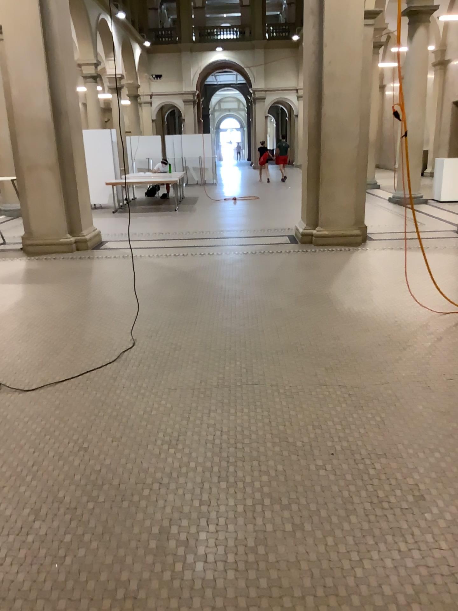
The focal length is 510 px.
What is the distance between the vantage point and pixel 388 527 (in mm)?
2059

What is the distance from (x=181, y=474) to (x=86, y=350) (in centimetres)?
179

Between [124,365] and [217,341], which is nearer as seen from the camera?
[124,365]

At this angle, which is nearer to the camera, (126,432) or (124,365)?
(126,432)

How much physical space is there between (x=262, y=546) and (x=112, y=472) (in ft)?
2.79

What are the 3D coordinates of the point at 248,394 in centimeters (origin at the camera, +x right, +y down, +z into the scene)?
(13, 59, 320)

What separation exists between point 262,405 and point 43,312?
2693 mm

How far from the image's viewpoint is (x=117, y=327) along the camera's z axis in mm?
4387

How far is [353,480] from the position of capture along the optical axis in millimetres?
2354

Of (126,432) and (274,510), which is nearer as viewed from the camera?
(274,510)

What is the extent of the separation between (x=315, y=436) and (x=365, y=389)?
2.13 feet

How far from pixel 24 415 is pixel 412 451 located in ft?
7.16

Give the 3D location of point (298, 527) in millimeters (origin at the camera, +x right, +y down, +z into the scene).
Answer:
(285, 929, 2076)

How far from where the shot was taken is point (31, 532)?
2.11 m

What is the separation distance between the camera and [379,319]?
431 cm

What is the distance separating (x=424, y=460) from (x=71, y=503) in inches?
65.2

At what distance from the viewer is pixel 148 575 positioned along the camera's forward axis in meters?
1.88

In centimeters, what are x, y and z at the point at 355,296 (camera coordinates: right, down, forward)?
(122, -3, 490)

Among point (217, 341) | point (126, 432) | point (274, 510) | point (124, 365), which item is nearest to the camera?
point (274, 510)

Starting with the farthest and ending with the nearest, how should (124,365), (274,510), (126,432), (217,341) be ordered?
(217,341), (124,365), (126,432), (274,510)

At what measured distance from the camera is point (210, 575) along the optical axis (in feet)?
6.14

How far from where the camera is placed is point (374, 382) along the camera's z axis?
129 inches

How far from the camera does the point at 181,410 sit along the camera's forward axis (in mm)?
3020
